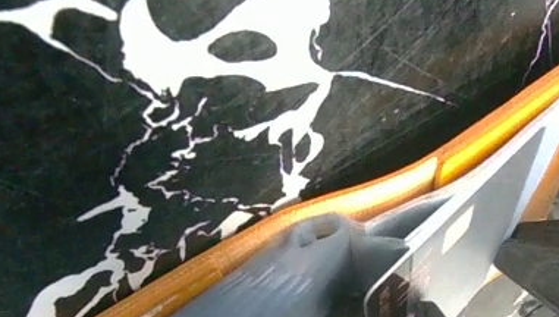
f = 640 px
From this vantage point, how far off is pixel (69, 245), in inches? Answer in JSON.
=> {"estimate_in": 3.6}
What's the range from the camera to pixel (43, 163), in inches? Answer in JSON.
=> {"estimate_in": 3.1}
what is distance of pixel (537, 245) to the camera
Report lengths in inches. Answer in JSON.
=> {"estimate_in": 6.5}
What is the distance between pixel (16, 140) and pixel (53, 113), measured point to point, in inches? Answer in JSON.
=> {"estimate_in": 0.2}
